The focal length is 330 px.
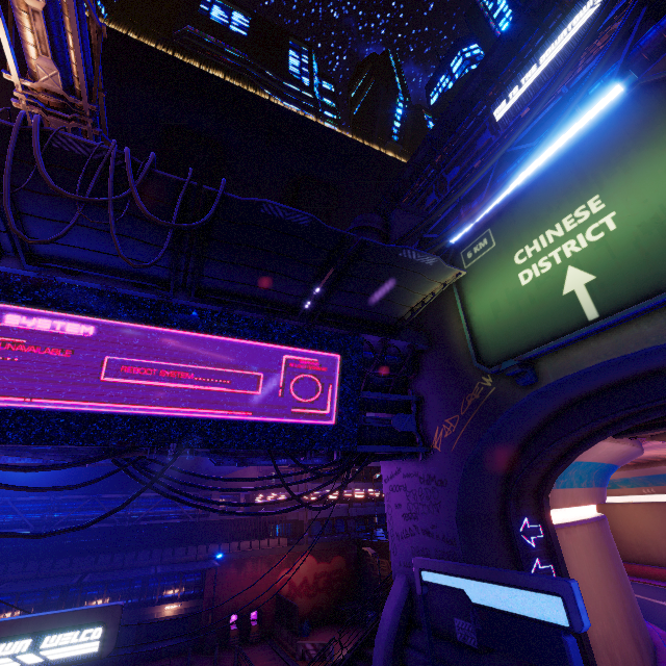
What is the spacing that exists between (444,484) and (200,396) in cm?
983

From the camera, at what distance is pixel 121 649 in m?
23.2

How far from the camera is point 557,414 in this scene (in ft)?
40.1

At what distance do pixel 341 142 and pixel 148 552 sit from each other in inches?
3030

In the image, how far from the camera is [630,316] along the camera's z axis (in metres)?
8.16

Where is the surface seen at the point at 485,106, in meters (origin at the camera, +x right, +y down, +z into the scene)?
(15.87, -23.56, 34.66)

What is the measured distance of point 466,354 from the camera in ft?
43.4

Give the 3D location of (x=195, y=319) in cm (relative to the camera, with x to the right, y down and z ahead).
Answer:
(-442, -42, 1068)

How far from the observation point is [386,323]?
13.9 metres

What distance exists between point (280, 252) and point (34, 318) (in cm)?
682

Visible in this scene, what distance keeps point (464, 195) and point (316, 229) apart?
9366mm

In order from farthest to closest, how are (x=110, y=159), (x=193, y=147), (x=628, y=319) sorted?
(x=193, y=147), (x=628, y=319), (x=110, y=159)

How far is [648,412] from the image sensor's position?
11.5 m

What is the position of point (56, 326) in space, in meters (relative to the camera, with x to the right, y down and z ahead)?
(-7.56, -0.19, 9.12)

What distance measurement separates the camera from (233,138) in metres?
62.8

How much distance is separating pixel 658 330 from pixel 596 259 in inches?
88.2

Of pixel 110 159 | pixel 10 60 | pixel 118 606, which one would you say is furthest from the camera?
pixel 10 60

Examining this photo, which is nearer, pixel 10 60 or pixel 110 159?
pixel 110 159

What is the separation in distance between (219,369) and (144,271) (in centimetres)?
377

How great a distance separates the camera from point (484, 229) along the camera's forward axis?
1262 centimetres

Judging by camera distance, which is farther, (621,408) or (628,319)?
(621,408)

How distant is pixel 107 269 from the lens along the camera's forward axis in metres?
9.94

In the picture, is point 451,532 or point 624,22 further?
point 451,532
